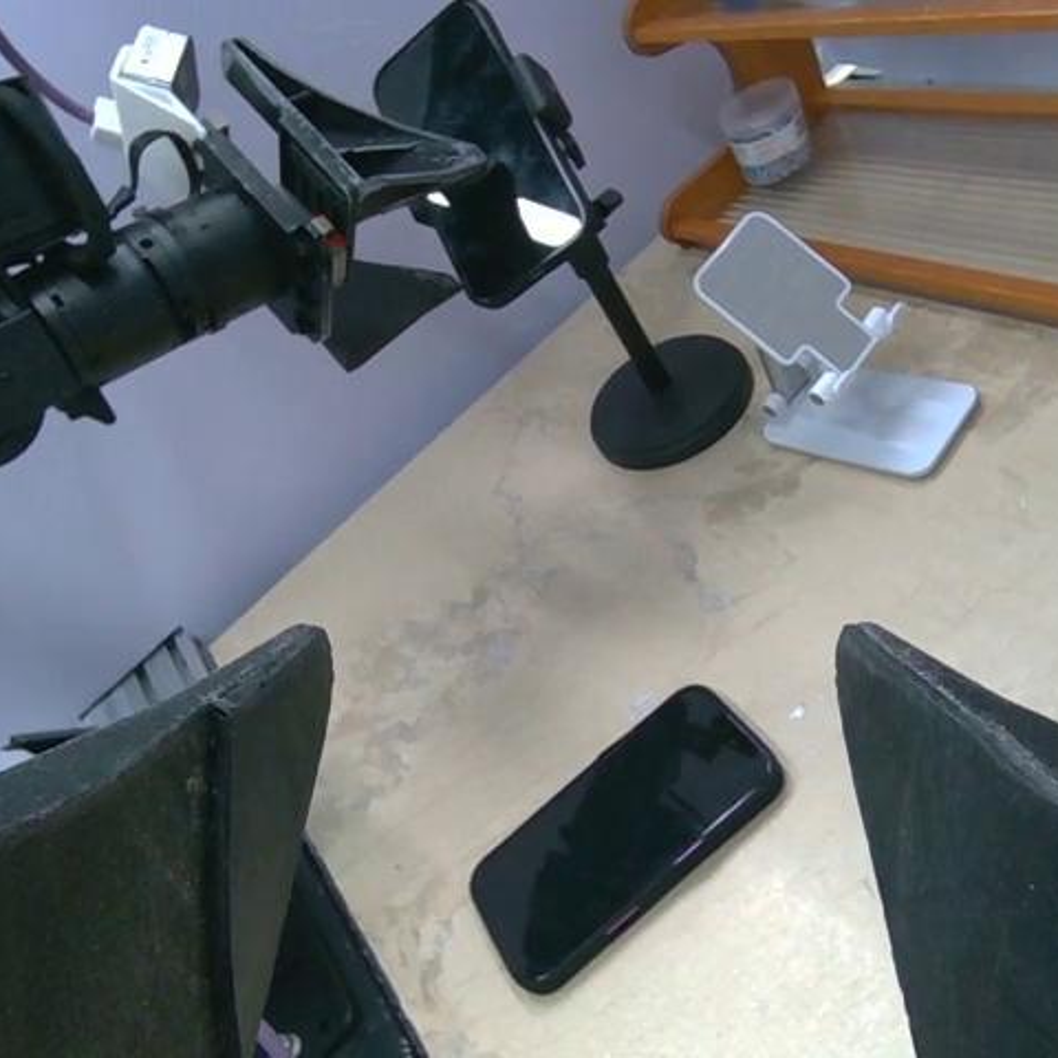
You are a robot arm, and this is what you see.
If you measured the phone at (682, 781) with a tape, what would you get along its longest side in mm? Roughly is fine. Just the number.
150
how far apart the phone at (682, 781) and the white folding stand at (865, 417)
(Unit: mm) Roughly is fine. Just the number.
234
